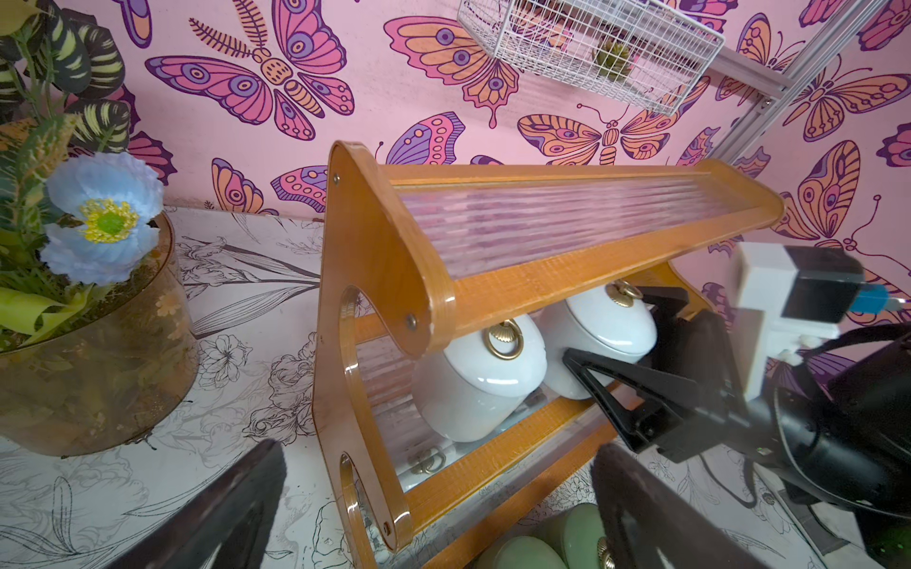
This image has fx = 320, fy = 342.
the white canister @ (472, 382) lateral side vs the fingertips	right
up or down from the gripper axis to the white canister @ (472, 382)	down
